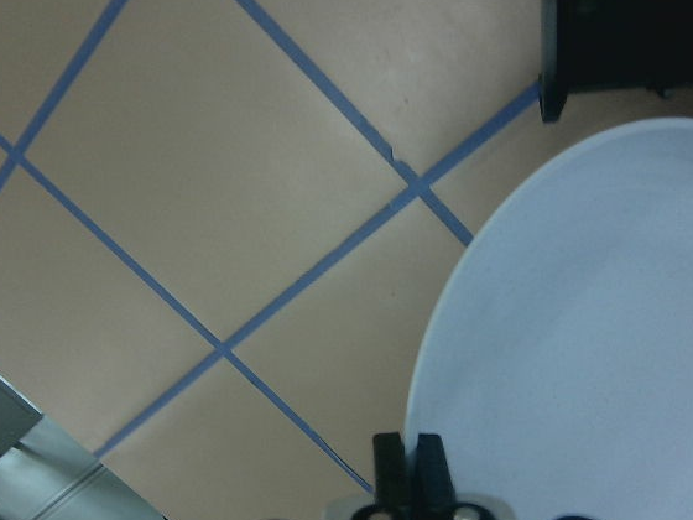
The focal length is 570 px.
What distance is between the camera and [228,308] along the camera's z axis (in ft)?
1.591

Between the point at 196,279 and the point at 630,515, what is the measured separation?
0.359m

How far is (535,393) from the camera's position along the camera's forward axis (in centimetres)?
21.7

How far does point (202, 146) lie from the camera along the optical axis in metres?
0.422

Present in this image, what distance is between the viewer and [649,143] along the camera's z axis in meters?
0.205

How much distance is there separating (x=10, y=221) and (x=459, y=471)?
43.5 cm

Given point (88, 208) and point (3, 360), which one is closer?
point (88, 208)

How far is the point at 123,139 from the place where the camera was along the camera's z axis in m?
0.429

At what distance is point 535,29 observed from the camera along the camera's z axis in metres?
0.353

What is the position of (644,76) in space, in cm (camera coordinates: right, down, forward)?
(15.8, -9.8, 29.9)

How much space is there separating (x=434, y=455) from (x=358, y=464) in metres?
0.429

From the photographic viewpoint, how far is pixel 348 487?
56.0cm

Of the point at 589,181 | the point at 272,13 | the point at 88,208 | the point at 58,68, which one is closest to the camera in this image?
the point at 589,181

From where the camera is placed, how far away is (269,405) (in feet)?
1.726

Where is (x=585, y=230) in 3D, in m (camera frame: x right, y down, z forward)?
(0.089, -0.011, 0.211)

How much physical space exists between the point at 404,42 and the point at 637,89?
15.3cm

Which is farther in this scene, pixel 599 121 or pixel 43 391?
pixel 43 391
